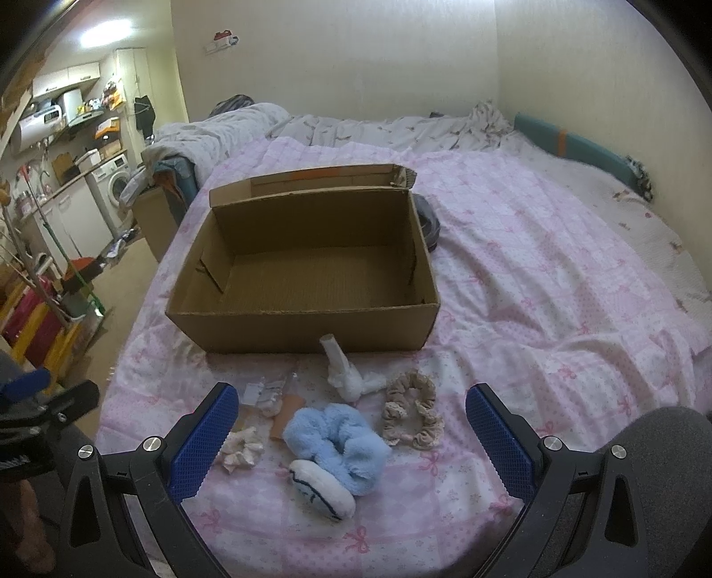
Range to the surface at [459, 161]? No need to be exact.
769 mm

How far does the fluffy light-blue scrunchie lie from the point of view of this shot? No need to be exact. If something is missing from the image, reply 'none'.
216 mm

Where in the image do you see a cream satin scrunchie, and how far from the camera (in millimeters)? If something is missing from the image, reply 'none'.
[240, 450], 224 mm

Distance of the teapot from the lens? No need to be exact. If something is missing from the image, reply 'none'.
none

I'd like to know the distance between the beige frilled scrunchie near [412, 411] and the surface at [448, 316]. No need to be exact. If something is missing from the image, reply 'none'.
147 mm

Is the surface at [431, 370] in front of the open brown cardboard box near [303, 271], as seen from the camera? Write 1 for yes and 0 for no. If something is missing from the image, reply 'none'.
1

